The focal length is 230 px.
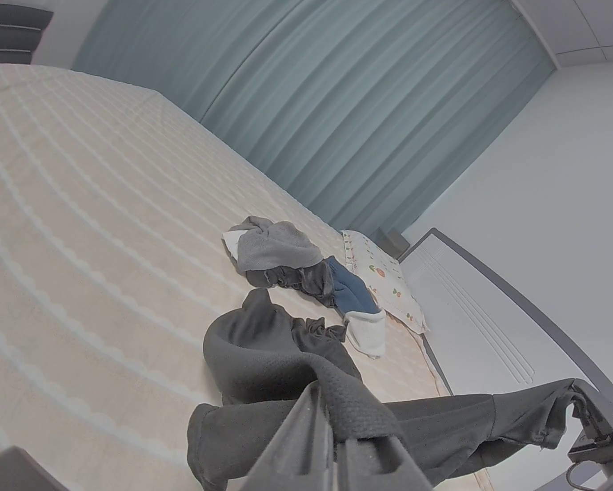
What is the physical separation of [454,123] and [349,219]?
108.4cm

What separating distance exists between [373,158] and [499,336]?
1.34 m

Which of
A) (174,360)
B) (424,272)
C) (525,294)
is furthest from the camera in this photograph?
(424,272)

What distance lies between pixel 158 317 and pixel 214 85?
1.69 m

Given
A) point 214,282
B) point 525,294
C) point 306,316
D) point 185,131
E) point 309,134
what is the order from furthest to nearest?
point 309,134, point 185,131, point 525,294, point 306,316, point 214,282

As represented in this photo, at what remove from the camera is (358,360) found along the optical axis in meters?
0.51

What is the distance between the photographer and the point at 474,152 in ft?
4.79

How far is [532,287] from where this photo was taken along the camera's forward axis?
0.60m

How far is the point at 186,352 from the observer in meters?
0.28

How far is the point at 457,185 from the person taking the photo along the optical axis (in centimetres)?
149.2

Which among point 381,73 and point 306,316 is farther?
point 381,73

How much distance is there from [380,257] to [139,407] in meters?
1.23

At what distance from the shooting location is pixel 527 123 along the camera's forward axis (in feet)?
3.67

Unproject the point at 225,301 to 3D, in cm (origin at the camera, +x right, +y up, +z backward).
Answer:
(-14.7, -9.8, -40.0)

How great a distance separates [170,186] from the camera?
551mm

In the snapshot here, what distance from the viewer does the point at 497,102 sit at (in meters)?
1.28

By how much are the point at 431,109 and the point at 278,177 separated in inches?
47.13

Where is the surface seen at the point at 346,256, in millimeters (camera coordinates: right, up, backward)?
(193, -51, -1117)

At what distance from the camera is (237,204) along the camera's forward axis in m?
0.74

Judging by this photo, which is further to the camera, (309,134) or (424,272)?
(309,134)

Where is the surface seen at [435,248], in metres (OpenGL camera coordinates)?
(0.766, -0.009, -1.245)

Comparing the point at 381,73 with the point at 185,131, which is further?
the point at 381,73

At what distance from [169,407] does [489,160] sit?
199.2cm
